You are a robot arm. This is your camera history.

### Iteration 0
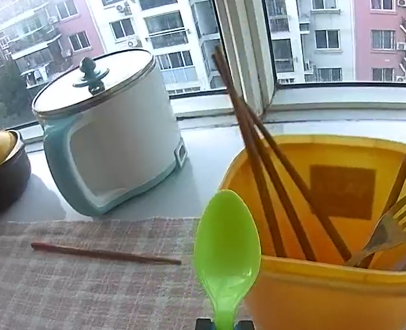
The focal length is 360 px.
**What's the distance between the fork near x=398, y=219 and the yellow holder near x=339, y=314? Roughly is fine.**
8cm


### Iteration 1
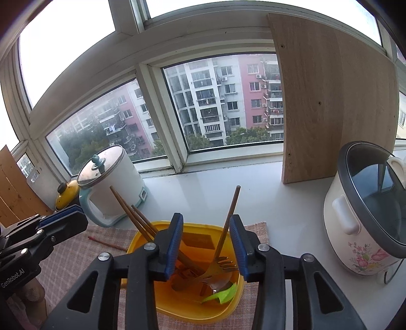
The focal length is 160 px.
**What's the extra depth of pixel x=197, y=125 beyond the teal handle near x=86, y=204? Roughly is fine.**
16cm


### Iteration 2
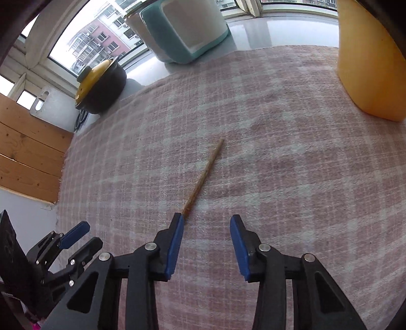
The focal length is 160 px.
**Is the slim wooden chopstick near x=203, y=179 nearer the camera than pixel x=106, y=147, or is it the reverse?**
The slim wooden chopstick near x=203, y=179

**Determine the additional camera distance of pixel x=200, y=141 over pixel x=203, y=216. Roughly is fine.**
2cm

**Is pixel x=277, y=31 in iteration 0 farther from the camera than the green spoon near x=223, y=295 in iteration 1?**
Yes

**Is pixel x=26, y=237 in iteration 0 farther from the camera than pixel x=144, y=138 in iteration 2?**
Yes

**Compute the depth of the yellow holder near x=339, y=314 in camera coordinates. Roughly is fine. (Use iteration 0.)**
18cm

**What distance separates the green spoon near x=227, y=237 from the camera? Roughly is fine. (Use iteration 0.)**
13cm

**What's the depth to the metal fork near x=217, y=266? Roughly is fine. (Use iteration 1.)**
17cm

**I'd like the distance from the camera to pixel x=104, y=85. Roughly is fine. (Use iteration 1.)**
30cm

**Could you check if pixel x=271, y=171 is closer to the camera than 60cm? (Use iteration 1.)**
Yes

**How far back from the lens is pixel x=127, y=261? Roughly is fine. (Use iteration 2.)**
7cm

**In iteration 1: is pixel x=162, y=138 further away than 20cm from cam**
Yes

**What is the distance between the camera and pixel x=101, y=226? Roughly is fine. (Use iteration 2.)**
21cm

